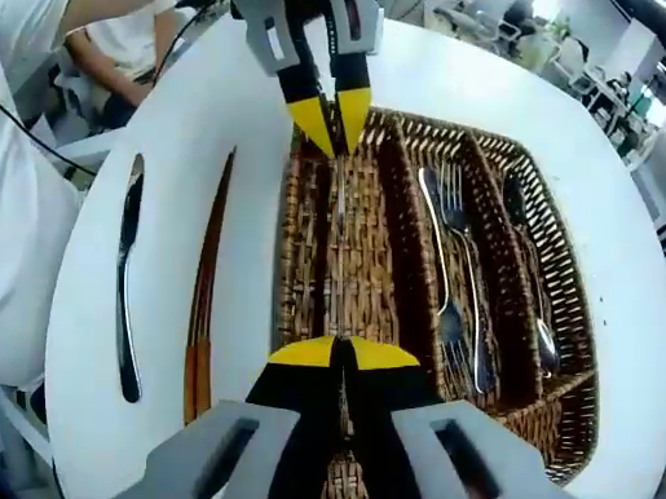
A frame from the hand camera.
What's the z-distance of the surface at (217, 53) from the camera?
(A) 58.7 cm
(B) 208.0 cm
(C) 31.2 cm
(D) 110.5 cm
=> (C) 31.2 cm
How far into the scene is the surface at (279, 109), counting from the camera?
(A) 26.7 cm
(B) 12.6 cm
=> (A) 26.7 cm
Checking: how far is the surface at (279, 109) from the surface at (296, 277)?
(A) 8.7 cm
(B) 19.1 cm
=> (B) 19.1 cm
